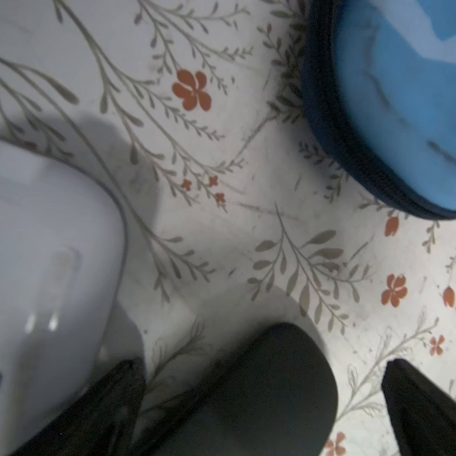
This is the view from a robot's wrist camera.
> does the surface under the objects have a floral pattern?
yes, it does
> The blue case @ (448, 98), left of the hand or right of it? Tell me briefly.
Looks like right.
> How far across, left or right, is the spot @ (251, 394) from the jaws? Tell me briefly.
Around 3 mm to the left.
> What's the vertical misalignment between the gripper heading and the blue case @ (448, 98), seen in the wrist cam? Answer in a sentence.
Go 85 mm up.
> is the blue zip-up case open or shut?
it looks shut
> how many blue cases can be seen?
just one
